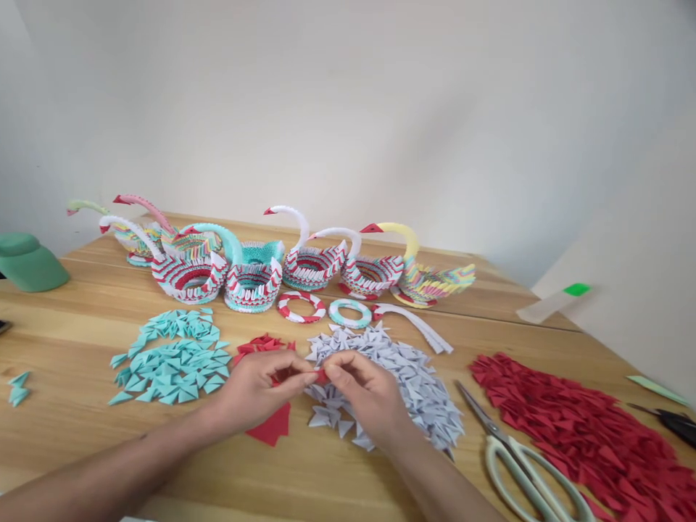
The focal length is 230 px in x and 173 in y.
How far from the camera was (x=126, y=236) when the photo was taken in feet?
1.228

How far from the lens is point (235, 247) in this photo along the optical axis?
343 mm

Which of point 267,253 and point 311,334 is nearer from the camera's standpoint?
point 311,334

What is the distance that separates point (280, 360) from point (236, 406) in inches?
2.54

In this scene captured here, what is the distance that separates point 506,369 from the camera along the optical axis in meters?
0.489

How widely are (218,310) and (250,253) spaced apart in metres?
0.199

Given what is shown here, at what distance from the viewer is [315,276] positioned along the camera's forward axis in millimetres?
469

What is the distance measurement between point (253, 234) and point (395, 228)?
16.99 inches

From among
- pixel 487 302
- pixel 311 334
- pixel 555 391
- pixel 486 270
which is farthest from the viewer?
pixel 486 270

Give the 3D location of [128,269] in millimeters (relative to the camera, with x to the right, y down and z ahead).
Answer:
(-482, 25, 388)

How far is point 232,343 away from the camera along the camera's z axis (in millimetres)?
337

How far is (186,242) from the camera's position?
453 millimetres

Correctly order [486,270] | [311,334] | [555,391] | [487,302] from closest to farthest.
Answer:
[311,334] < [555,391] < [487,302] < [486,270]

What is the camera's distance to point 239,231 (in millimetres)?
673

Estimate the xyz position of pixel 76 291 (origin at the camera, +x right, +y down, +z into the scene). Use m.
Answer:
(-0.524, 0.081, 0.308)

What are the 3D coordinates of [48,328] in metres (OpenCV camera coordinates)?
(-0.473, 0.147, 0.237)

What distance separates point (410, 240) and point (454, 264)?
39.5 centimetres

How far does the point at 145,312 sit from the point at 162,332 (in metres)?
0.076

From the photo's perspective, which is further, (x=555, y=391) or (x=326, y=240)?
(x=326, y=240)

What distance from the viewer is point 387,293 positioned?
604mm

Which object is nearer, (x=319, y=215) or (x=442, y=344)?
(x=442, y=344)

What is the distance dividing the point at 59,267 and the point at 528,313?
1027 mm

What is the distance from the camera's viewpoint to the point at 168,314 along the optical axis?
0.324 m
